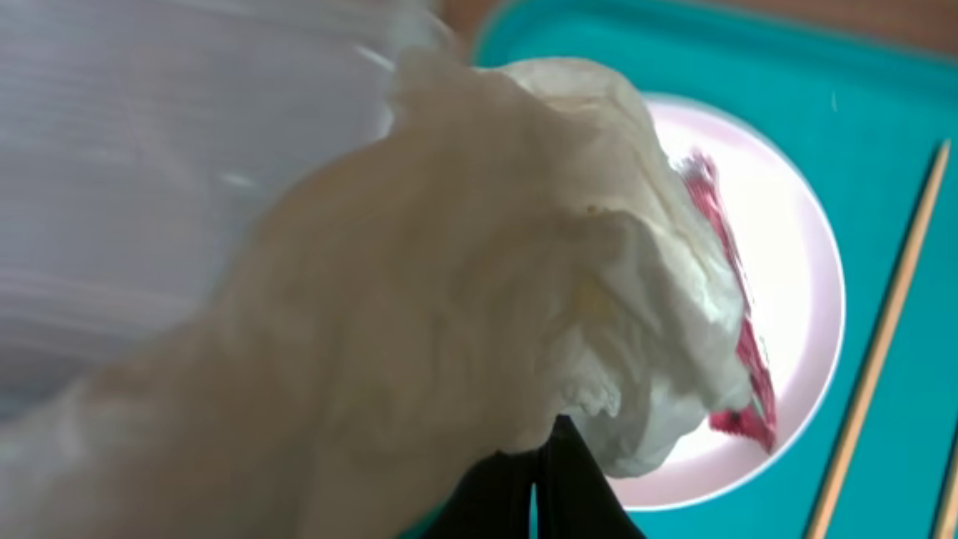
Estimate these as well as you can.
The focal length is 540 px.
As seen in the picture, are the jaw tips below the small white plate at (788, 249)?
Yes.

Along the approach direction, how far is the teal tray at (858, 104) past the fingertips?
The approach depth from the fingertips to the teal tray is about 204 millimeters.

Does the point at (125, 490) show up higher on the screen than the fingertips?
No.

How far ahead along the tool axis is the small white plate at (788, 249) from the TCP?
Only counting the approach direction, the small white plate is forward of the fingertip plane by 160 millimeters.

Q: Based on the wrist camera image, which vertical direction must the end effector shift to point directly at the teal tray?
In my own camera frame, to point at the teal tray I have to go up.

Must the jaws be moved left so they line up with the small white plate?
no

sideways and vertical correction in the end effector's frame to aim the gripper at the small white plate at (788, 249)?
The sideways and vertical offset from the gripper's axis to the small white plate at (788, 249) is 121 millimeters to the right and 46 millimeters down.

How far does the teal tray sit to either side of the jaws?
Measured left/right from the fingertips, the teal tray sits 163 millimeters to the right.

